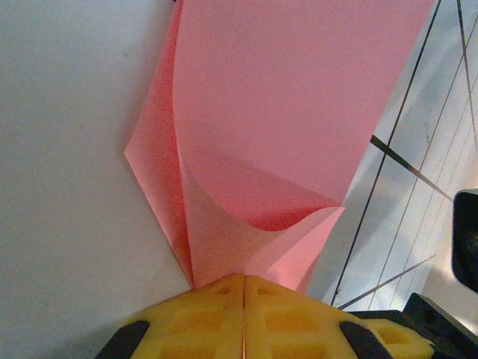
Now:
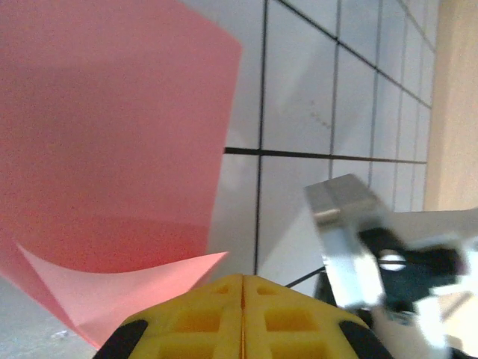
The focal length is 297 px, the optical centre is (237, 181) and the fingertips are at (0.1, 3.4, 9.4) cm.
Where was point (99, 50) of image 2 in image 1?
out of view
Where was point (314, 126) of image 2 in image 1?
[422, 138]
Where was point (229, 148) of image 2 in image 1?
[373, 135]
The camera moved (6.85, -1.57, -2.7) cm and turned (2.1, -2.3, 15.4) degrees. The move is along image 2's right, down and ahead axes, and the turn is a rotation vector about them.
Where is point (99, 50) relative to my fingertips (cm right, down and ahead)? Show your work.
Match in image 1: out of view, so can't triangulate
Depth by eye ≈ 11.3 cm
Right of the camera = (x - centre x) · depth / focal length = (99 - 237) · 11.3 / 297 = -5.3 cm
Down from the camera = (y - centre y) · depth / focal length = (50 - 181) · 11.3 / 297 = -5.0 cm
From the fingertips = (right, down, depth) - fingertips = (-5.3, -5.0, 11.3) - (0.1, 3.4, 9.4) = (-5.4, -8.4, 1.9) cm
Would the fingertips close on that exact spot? no
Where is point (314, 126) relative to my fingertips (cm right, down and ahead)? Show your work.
Match in image 1: (422, 138)
Lens distortion: small
Corrected for the turn = (422, 138) rotated by (-2.1, 2.3, -15.4) degrees = (420, 98)
Parallax in x = 420 - 314 = 106 px
Pixels from centre = 420 - 237 = 183 px
Depth = (focal length · move right - pixels from centre · move ahead) / parallax = (297 · 6.85 - 183 · (-2.7)) / 106 = (2034.45 - (-494.1)) / 106 = 2528.55 / 106 = 23.9 cm
Right of the camera = (x - centre x) · depth / focal length = (314 - 237) · 23.9 / 297 = 6.2 cm
Down from the camera = (y - centre y) · depth / focal length = (126 - 181) · 23.9 / 297 = -4.4 cm
From the fingertips = (right, down, depth) - fingertips = (6.2, -4.4, 23.9) - (0.1, 3.4, 9.4) = (6.1, -7.8, 14.5) cm
Would the fingertips close on that exact spot? no
